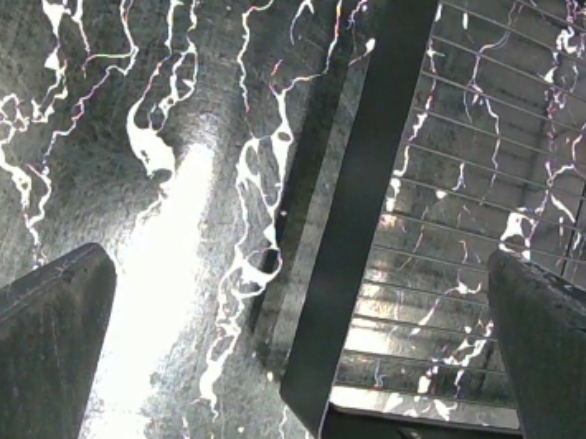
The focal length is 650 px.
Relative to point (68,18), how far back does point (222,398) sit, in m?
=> Point (222,398) is 0.056 m farther back.
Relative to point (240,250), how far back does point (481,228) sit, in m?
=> Point (481,228) is 0.050 m farther back.
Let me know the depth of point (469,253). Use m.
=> Estimated at 0.366 m.
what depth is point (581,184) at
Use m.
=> Roughly 0.388 m from the viewpoint.
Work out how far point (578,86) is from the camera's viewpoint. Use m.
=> Depth: 0.375 m.
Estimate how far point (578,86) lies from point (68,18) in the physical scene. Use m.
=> I'd say 0.287 m.
